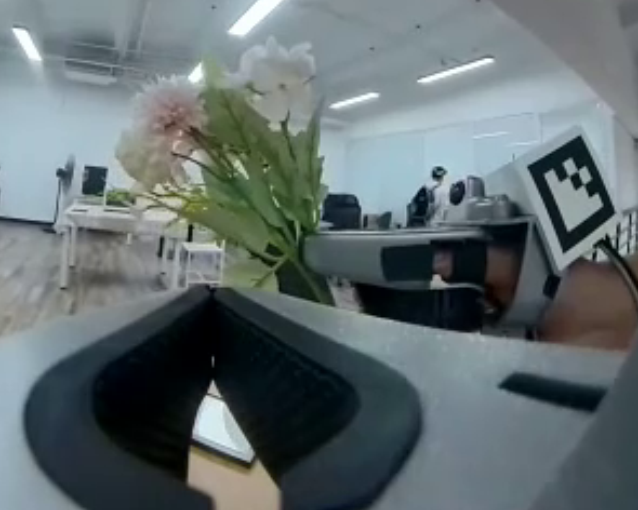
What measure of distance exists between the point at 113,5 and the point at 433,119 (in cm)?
548.9

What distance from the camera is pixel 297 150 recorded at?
0.20m

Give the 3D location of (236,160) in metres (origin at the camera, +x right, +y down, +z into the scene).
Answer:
(-0.049, -0.057, 0.193)

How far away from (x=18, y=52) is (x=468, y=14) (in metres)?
7.14

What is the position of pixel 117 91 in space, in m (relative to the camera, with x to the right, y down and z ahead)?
(-3.229, -2.556, 4.171)

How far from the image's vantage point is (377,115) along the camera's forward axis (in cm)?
634.8

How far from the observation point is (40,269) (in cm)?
266.2

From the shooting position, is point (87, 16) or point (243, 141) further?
point (87, 16)

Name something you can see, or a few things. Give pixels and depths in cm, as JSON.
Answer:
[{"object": "flowers", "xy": [230, 150], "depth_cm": 19.0}]

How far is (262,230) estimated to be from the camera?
0.21 m

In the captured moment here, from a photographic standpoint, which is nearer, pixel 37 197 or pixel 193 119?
pixel 193 119

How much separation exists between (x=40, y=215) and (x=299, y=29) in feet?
17.03

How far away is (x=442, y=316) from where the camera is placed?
0.20 metres

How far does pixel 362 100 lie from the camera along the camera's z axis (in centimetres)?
601.1

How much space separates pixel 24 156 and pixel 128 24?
291.1 centimetres

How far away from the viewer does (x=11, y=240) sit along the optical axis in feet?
10.32

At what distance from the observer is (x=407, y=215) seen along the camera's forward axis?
6006mm

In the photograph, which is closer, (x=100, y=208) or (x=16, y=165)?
(x=100, y=208)
